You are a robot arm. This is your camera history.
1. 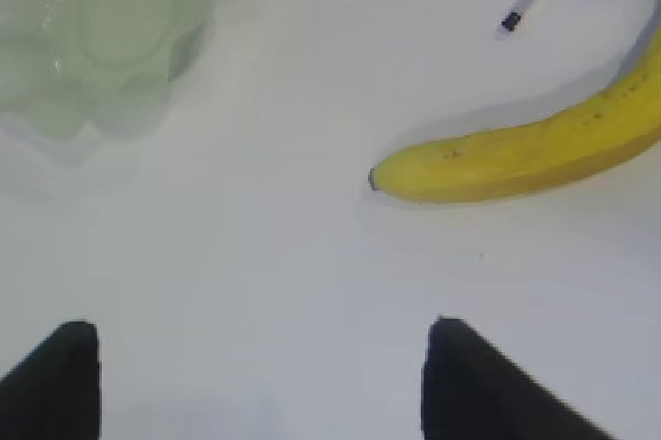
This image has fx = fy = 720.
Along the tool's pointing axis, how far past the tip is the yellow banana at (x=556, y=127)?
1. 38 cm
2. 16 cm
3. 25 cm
3
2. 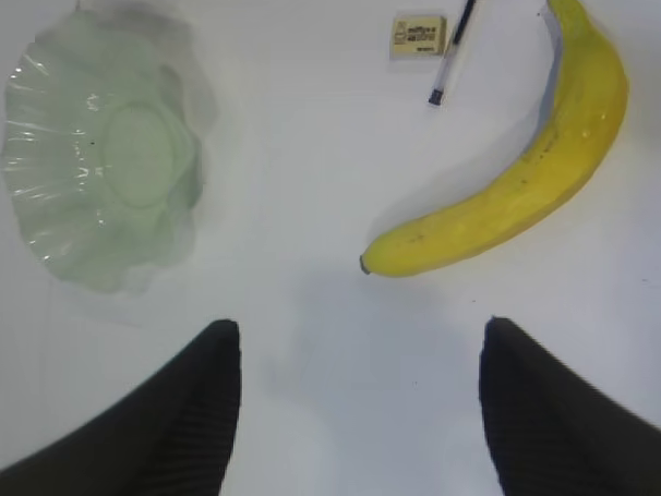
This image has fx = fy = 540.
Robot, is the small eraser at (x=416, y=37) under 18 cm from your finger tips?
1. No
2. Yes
1
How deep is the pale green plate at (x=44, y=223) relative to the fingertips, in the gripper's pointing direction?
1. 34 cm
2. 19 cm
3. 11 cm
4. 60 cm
1
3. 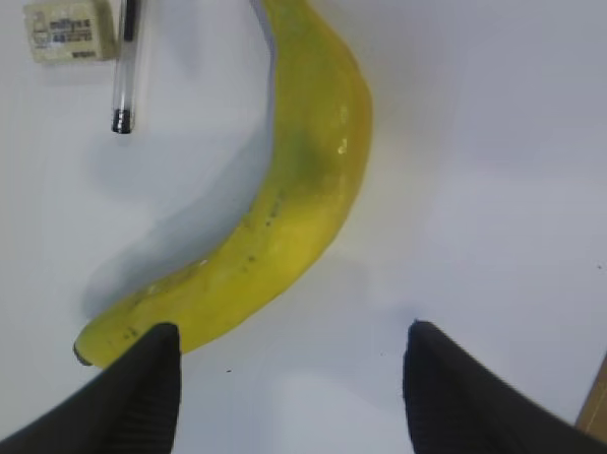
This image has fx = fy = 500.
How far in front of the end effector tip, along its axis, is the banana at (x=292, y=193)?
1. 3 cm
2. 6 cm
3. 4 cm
2
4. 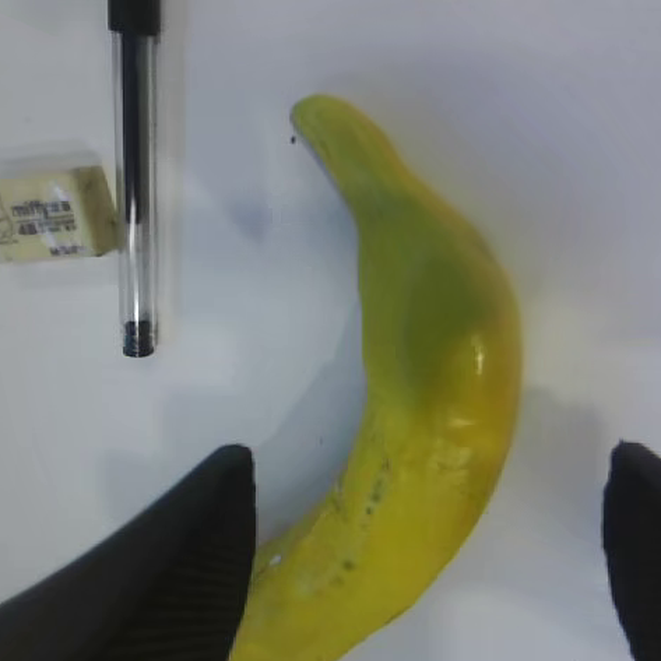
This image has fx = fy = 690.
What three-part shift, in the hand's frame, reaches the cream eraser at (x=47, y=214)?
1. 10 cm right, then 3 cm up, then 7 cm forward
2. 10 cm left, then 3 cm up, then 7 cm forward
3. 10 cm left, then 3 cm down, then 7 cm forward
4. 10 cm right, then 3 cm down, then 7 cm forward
2
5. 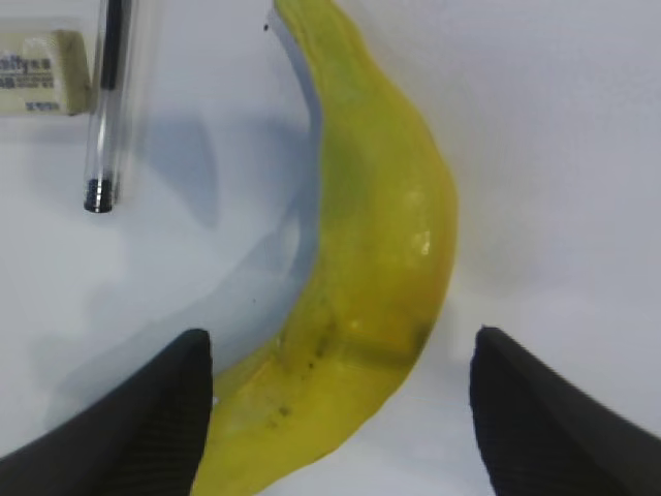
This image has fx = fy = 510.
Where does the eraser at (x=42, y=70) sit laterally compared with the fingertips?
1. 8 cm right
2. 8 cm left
2
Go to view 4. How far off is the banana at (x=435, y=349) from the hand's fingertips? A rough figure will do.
3 cm
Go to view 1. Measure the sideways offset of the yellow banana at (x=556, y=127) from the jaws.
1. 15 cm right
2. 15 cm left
1
